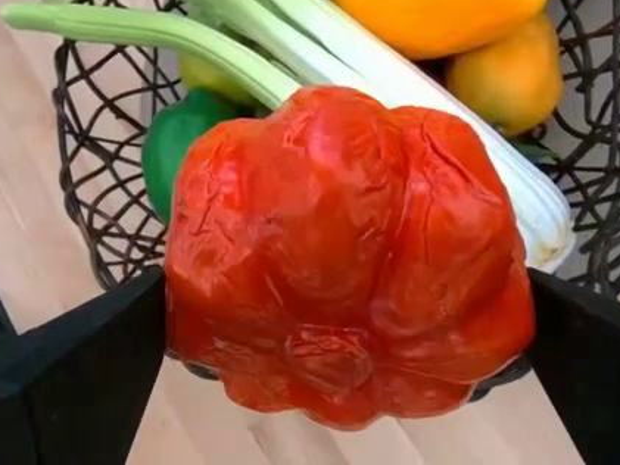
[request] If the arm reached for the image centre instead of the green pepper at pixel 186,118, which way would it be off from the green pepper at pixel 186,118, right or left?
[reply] right
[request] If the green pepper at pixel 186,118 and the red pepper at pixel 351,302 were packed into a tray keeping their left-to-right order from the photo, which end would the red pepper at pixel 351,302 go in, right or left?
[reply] right
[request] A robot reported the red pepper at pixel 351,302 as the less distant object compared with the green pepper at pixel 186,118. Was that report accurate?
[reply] yes
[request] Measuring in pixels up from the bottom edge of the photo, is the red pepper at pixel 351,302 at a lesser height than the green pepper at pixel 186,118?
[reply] yes
